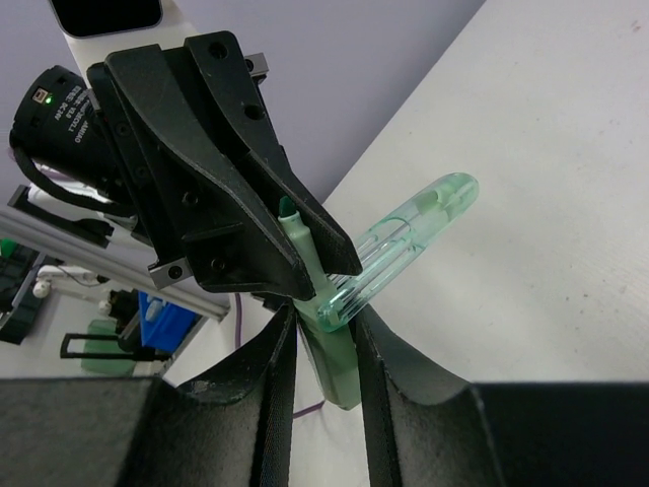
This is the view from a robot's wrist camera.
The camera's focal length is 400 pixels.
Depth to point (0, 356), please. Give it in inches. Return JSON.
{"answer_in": 91.1}
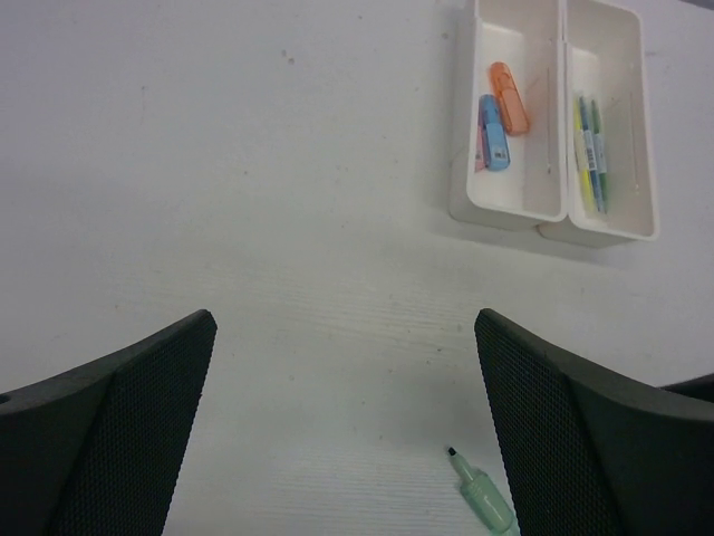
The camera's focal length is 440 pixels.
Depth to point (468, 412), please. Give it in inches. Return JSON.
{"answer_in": 15.3}
